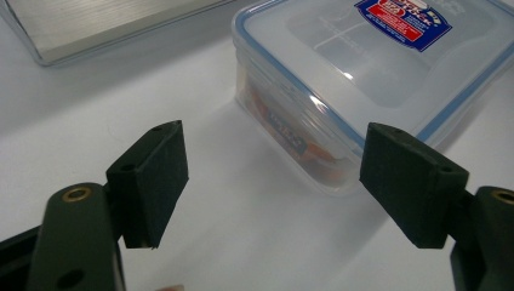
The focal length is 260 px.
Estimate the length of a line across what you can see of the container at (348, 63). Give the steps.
Physical span: about 14.8 cm
Edges: (236, 97), (475, 97)
Span in pixels = 475 - 236 = 239 px
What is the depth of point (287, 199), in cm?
17.0
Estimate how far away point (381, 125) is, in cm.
9.7
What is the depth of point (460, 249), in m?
0.071
